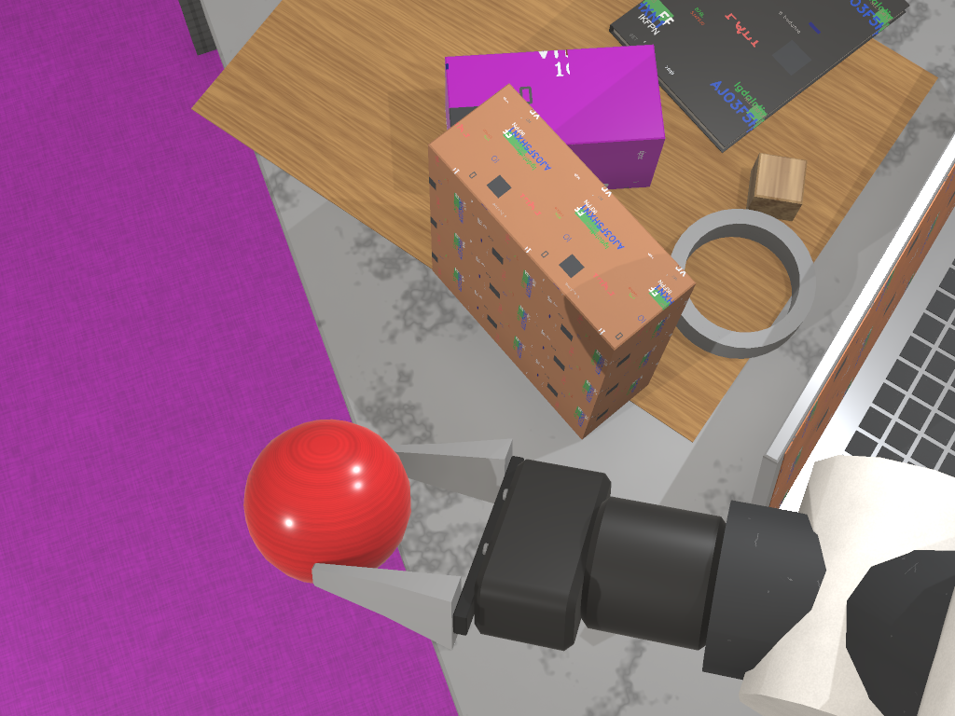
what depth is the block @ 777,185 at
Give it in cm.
97.0
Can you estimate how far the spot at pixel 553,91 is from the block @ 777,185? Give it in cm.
16.4
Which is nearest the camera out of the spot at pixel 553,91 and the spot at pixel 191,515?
spot at pixel 553,91
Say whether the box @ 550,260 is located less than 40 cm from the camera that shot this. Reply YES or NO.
NO.
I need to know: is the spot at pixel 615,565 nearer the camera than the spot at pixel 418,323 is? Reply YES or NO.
YES.
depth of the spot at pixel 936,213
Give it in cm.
85.5
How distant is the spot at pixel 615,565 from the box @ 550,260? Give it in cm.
22.6
